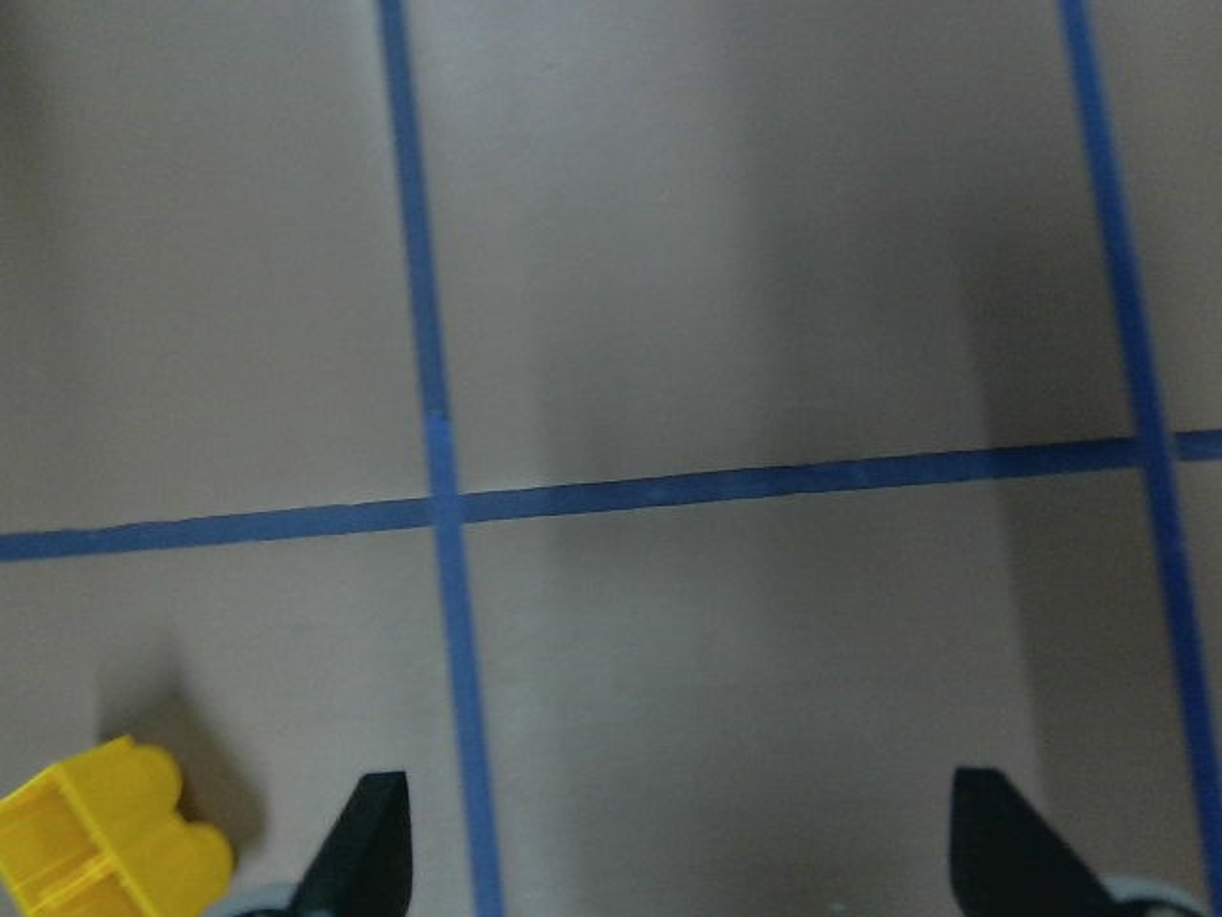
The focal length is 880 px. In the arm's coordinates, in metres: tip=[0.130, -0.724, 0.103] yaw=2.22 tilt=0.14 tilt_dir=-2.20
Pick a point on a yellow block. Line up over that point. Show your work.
Yellow block: pixel (96, 835)
Spot straight below the gripper: (671, 653)
Error right in the picture ≈ -0.173 m
Error up in the picture ≈ -0.051 m
Picture right, in the arm's axes = (cos(yaw), sin(yaw)) = (cos(2.22), sin(2.22)) = (-0.605, 0.797)
Picture up, in the arm's axes = (-sin(yaw), cos(yaw)) = (-0.797, -0.605)
Move = error right × picture right + error up × picture up = -0.173 × (-0.605, 0.797) + (-0.051) × (-0.797, -0.605) = (0.145, -0.107) m
Target = tip + move = (0.130, -0.724) + (0.145, -0.107) = (0.275, -0.831) m
Distance to move = √(0.145² + (-0.107)²) = 0.180 m
Lined up to begin with (within 0.02 m)? 0.180 ≥ 0.02, so no
